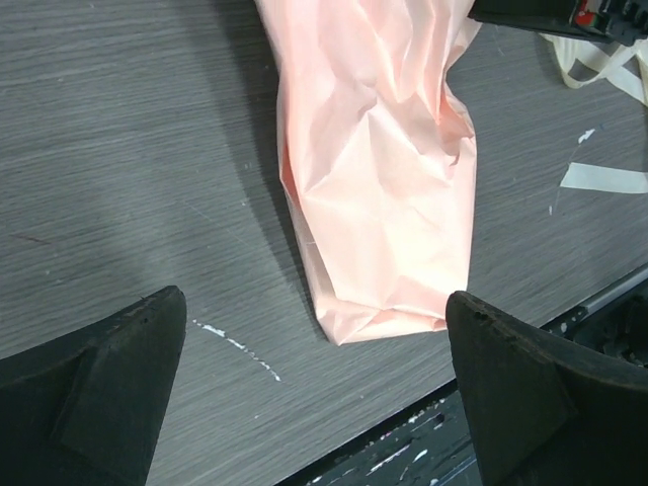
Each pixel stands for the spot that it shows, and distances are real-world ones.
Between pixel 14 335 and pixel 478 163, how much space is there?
1.071ft

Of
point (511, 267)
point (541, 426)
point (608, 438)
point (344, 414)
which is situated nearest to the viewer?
point (608, 438)

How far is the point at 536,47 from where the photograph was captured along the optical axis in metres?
0.38

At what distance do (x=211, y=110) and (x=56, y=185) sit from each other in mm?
91

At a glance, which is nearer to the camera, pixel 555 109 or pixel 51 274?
pixel 51 274

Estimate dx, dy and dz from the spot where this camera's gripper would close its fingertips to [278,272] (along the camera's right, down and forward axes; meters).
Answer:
(-0.025, 0.000, 0.122)

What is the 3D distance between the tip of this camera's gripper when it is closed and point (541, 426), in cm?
8.1

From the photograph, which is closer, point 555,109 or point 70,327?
point 70,327

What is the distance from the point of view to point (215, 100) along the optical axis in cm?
25.2

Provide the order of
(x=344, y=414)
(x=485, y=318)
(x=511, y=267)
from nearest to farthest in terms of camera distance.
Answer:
(x=485, y=318)
(x=344, y=414)
(x=511, y=267)

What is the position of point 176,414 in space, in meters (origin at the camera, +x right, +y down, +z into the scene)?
(-0.083, 0.096, 0.243)

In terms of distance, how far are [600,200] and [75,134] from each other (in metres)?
0.45

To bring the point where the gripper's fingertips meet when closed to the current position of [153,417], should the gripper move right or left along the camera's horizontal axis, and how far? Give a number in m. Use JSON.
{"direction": "left", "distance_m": 0.044}

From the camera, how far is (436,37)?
264 mm

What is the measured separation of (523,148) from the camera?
0.38 meters

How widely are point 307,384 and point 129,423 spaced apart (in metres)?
0.19

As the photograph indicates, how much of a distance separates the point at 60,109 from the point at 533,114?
35.7cm

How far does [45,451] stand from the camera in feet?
0.24

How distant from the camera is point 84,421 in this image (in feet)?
0.28

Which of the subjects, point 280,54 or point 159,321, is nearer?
point 159,321

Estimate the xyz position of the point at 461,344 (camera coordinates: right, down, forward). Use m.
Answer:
(0.042, 0.031, 0.133)

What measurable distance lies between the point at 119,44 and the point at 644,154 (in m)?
0.51

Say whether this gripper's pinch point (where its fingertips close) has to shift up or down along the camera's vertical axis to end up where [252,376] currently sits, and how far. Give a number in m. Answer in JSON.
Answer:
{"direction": "down", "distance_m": 0.062}

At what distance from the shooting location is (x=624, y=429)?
62 millimetres

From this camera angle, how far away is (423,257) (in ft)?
0.91

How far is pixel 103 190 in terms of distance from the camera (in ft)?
0.74

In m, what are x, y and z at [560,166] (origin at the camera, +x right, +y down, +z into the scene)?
(0.216, -0.070, 0.399)
